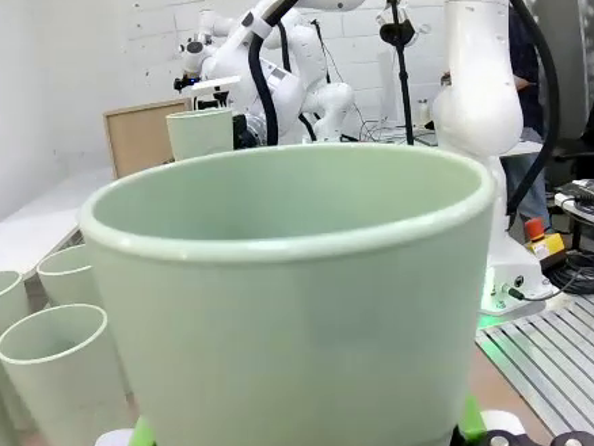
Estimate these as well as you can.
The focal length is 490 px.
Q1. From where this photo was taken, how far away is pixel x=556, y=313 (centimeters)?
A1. Pixel x=556, y=313 sits about 80.0 cm away.

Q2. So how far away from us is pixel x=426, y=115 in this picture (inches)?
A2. 123.1 in or so.

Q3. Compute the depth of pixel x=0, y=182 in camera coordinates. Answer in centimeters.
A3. Depth: 227.9 cm.

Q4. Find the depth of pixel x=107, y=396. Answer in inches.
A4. I'd estimate 12.5 in.

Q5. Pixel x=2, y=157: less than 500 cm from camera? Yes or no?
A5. Yes

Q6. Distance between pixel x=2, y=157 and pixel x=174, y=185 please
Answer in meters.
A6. Approximately 2.735 m.

